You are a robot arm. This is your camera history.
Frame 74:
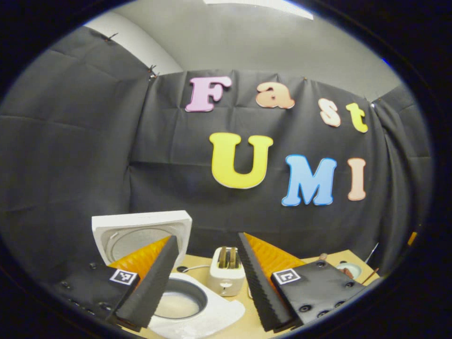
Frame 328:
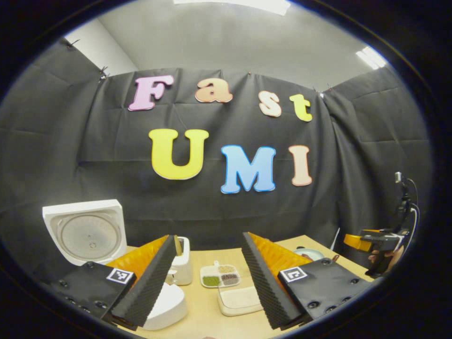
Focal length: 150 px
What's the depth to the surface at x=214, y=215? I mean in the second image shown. Around 865 mm.
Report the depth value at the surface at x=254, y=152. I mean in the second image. Around 929 mm.
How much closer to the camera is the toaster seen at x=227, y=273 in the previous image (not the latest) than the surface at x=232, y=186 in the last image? 473 mm.
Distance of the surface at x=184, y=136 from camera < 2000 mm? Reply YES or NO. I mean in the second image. YES.
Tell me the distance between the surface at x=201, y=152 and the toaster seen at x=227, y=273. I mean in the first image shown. Around 696 mm.
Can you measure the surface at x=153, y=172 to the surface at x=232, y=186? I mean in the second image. Around 476 mm.
